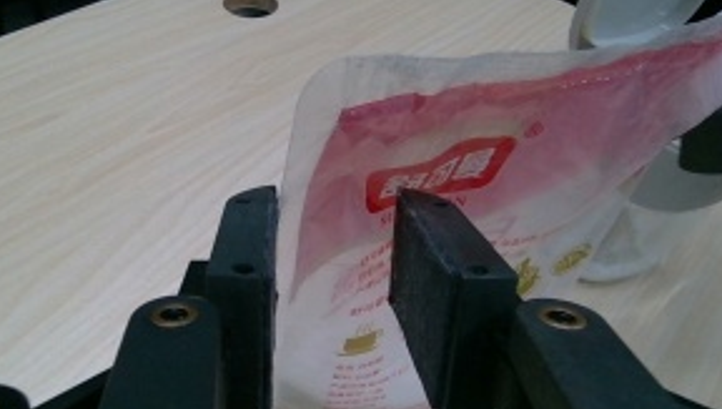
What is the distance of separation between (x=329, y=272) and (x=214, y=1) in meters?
0.427

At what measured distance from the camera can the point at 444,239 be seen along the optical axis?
0.093 meters

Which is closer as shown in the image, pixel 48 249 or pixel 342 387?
pixel 342 387

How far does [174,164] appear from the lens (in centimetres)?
34.6

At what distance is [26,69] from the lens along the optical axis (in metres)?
0.388

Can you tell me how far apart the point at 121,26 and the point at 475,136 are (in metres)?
0.416

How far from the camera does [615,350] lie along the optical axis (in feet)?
0.235

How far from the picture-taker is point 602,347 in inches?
2.84

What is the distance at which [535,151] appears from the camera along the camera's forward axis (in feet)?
0.425

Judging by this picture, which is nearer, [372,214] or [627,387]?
[627,387]

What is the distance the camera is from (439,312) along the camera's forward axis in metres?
0.086

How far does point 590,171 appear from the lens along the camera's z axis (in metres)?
0.146

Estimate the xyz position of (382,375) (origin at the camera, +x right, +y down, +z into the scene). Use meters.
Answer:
(0.007, 0.055, 0.174)

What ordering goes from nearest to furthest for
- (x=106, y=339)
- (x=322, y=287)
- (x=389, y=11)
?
(x=322, y=287) → (x=106, y=339) → (x=389, y=11)

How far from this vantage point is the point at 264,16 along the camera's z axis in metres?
0.484

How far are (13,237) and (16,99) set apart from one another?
0.129 metres

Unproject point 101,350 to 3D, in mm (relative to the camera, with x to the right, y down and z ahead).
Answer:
(-129, 72, 254)

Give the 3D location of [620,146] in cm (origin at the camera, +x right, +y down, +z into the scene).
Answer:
(6.6, -1.5, 15.0)

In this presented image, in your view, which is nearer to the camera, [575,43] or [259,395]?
[259,395]

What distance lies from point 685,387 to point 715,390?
1.6 centimetres

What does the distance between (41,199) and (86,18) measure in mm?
205

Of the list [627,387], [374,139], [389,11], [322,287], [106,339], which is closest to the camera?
[627,387]

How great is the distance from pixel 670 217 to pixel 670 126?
6.33 inches
